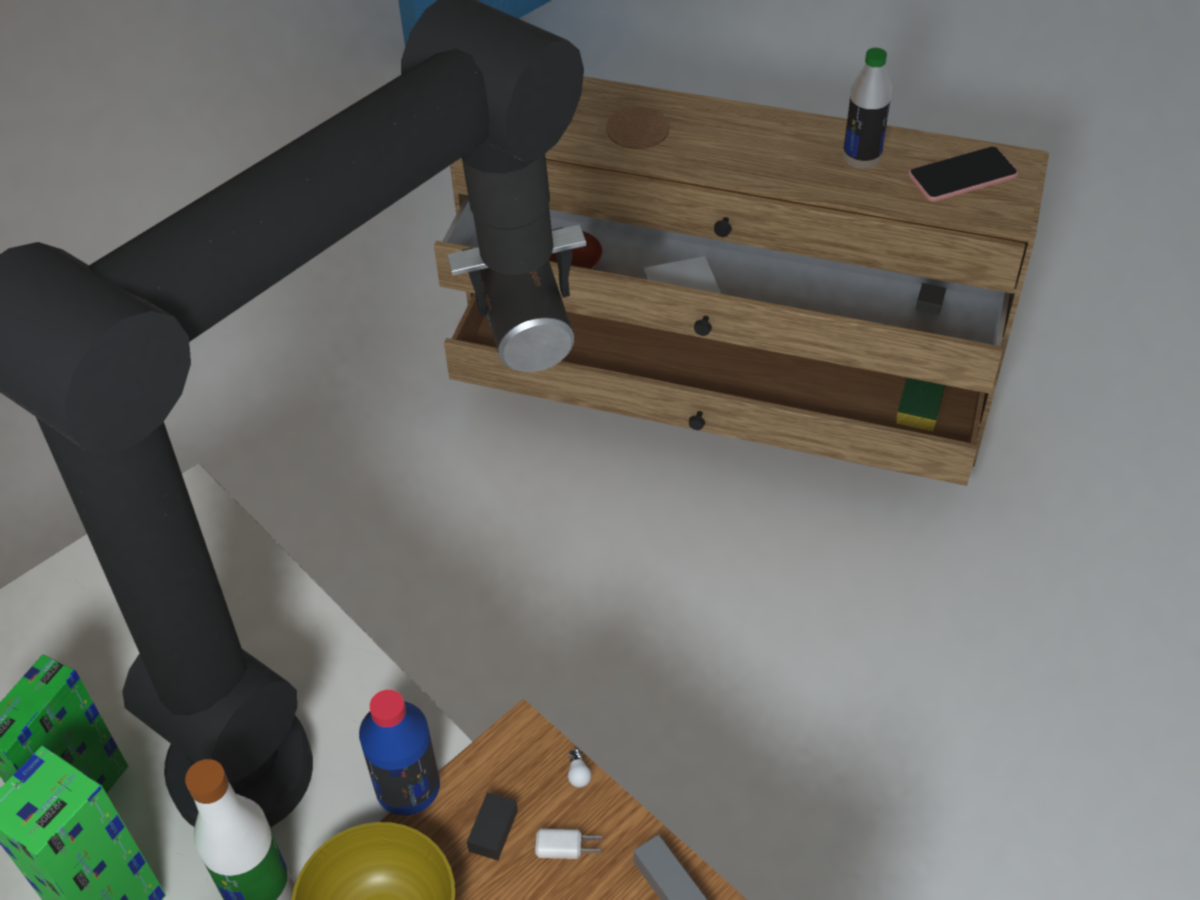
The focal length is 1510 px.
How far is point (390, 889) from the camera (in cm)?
135.8
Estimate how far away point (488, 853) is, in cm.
137.2
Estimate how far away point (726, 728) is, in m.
2.27
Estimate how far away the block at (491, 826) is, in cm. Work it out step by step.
Physical span ≈ 5.5 cm
Edges: (481, 854), (503, 797)
Apparent span = √((503 − 481)² + (854 − 797)²) = 61 px
Depth = focal length × physical span / apparent span = 1510 × 5.5 / 61 = 136.1 cm
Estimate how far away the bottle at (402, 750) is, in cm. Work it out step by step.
Physical span ≈ 5.8 cm
Edges: (366, 761), (431, 743)
Apparent span = √((431 − 366)² + (761 − 743)²) = 67 px
Depth = focal length × physical span / apparent span = 1510 × 5.8 / 67 = 130.7 cm
